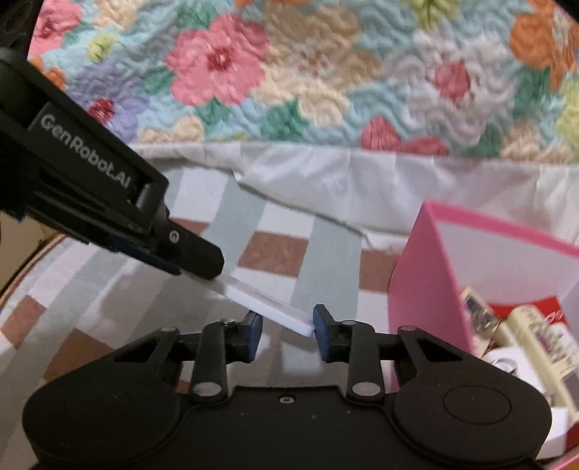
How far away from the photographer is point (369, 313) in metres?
0.246

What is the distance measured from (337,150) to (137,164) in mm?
275

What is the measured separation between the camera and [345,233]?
335 mm

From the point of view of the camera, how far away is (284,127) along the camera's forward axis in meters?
0.312

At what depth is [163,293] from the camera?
25.4 cm

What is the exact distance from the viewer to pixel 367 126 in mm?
273

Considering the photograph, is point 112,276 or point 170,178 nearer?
point 112,276

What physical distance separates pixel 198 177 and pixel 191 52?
19.7 cm

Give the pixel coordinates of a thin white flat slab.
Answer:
[261, 293]

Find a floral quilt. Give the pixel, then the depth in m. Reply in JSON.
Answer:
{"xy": [290, 72], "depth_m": 0.282}

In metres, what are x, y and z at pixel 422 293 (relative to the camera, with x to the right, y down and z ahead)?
(0.095, 0.030, 0.168)

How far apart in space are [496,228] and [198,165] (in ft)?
1.258

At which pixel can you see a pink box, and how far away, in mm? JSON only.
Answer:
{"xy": [423, 275], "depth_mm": 170}

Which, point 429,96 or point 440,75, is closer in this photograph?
point 440,75

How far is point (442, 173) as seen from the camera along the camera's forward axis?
266 mm

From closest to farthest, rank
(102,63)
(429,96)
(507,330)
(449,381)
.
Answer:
(449,381) < (507,330) < (429,96) < (102,63)

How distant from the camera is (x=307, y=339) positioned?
222 mm

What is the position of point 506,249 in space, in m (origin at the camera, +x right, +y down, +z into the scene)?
(0.215, -0.001, 0.198)

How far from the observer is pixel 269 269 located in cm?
28.7

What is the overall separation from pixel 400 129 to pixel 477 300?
0.199m

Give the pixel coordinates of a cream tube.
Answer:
(536, 333)
